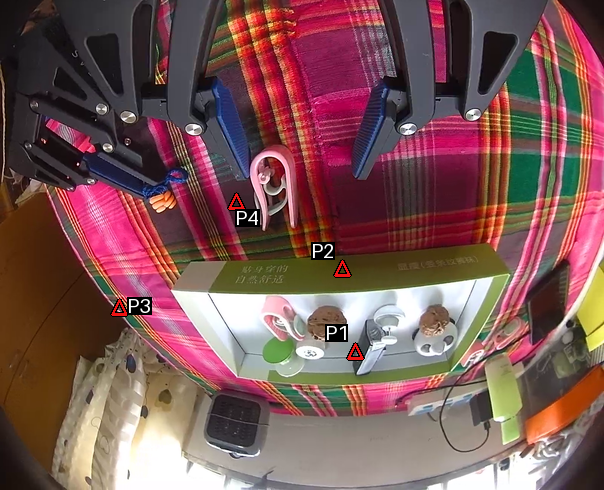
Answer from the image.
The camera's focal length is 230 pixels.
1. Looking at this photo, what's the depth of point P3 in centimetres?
27 cm
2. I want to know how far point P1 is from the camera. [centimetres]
21 cm
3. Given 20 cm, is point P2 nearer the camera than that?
yes
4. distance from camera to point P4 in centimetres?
15 cm
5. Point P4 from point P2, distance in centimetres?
8 cm
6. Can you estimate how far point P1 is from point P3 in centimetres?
34 cm
